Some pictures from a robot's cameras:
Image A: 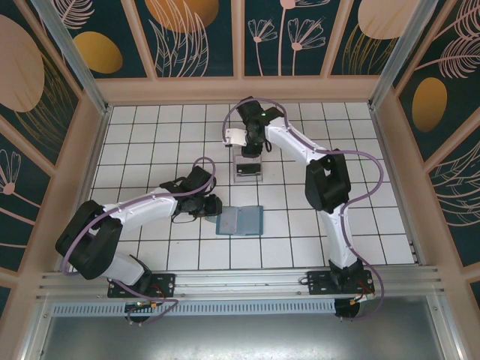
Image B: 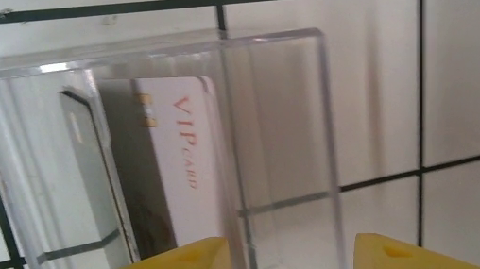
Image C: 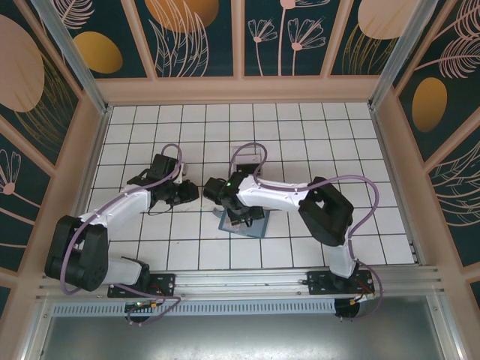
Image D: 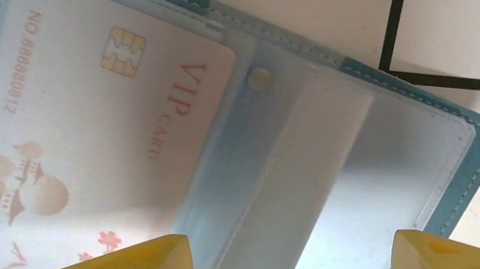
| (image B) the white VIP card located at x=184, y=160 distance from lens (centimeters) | 12 |
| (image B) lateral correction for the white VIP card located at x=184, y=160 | left |
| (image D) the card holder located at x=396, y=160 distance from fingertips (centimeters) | 5 |
